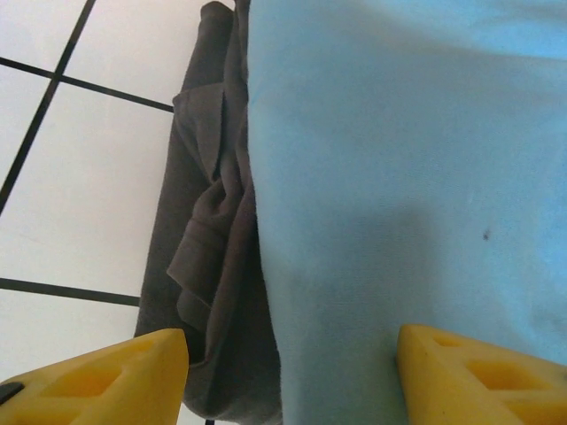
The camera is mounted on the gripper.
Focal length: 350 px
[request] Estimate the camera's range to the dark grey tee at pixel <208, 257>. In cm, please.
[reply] 12.6 cm.
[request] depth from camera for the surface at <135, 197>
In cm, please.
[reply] 16.3 cm.
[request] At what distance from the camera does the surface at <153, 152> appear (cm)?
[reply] 17.3 cm.
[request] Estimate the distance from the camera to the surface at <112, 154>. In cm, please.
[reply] 16.6 cm.
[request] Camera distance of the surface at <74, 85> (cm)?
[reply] 17.1 cm.
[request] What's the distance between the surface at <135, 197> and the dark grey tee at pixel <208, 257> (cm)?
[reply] 6.1 cm.
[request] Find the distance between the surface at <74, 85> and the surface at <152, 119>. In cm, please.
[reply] 4.0 cm.
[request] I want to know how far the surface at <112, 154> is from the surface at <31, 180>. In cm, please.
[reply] 3.5 cm.
